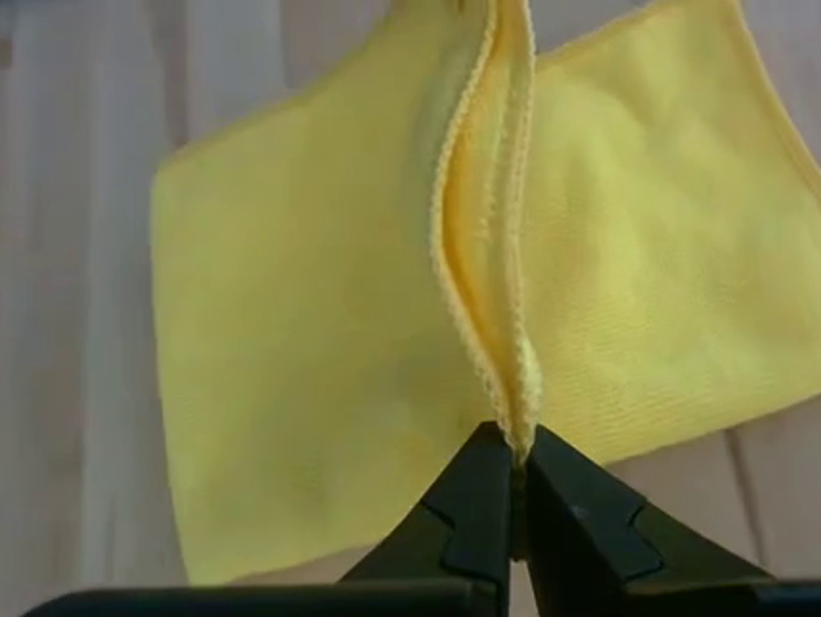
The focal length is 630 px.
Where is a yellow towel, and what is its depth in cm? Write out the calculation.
Position in the image: (571, 219)
Edge pixels: (159, 343), (797, 137)
Size in the image = sqrt((797 - 159)^2 + (343 - 137)^2) = 670 px
Physical size ≈ 22.5 cm
Depth = focal length * physical size / size in the image = 630 * 22.5 / 670 = 21.2 cm
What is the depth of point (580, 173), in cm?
20.3
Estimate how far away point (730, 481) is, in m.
0.184
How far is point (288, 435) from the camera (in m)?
0.204
